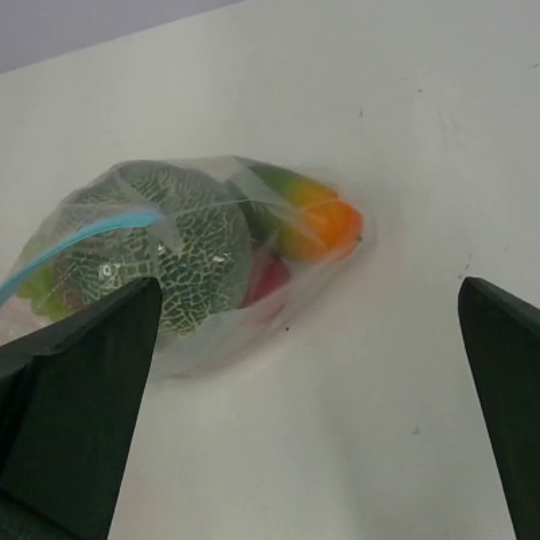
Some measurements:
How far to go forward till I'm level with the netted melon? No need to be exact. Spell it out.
eight centimetres
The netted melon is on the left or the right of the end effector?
left
